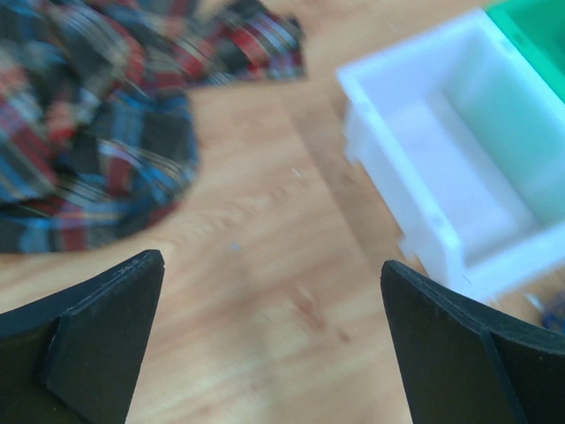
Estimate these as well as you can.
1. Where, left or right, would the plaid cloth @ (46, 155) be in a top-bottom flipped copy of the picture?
left
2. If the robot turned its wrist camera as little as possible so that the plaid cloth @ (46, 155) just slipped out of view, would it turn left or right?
right
